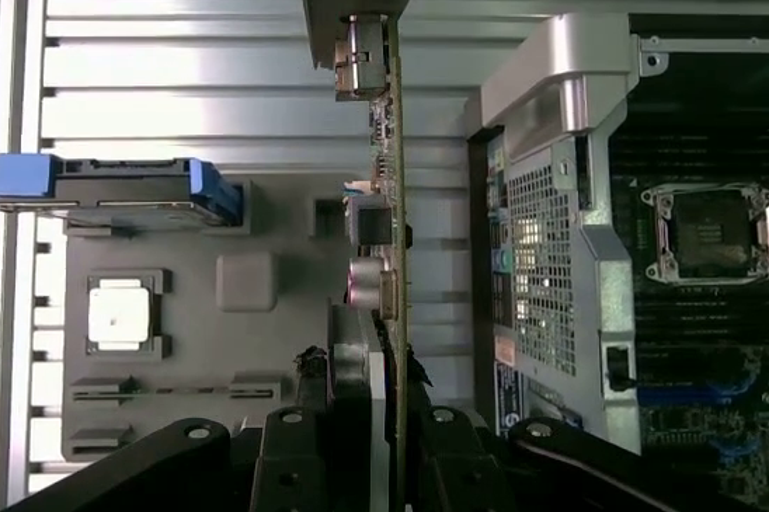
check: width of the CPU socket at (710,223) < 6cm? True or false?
False.
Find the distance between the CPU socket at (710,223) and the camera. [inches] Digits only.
16.0
